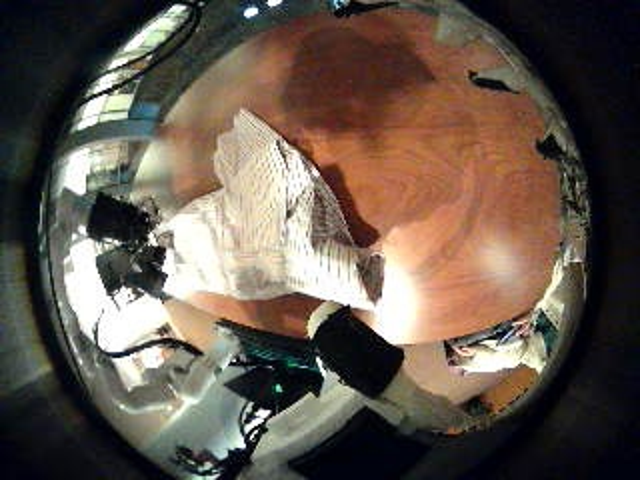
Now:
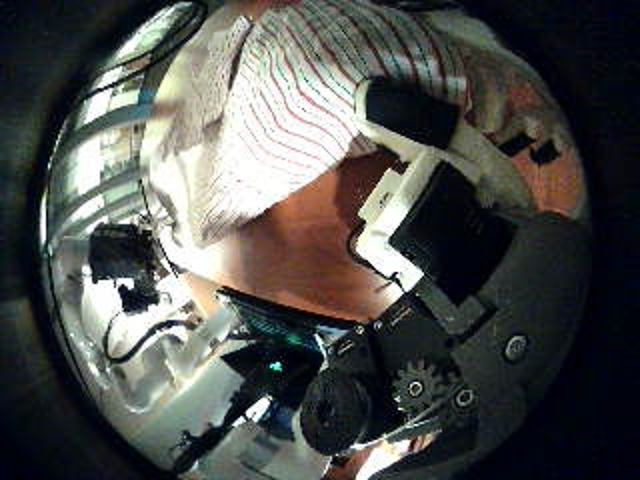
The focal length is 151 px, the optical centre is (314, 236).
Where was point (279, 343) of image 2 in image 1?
[277, 366]
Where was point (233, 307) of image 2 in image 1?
[233, 338]
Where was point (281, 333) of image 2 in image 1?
[279, 359]
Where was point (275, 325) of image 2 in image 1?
[273, 352]
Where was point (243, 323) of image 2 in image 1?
[243, 351]
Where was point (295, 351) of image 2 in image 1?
[292, 373]
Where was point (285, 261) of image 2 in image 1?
[305, 310]
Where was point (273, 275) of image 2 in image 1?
[293, 318]
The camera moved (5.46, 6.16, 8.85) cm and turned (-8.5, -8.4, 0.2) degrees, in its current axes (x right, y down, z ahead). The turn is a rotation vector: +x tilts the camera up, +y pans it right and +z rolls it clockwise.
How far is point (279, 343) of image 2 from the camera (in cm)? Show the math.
In image 1: (277, 366)
Lens distortion: too large to triangulate
Depth by eye ~ 44.6 cm
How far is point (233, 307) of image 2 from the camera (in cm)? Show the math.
In image 1: (233, 338)
Lens distortion: too large to triangulate
Depth by eye ~ 47.0 cm
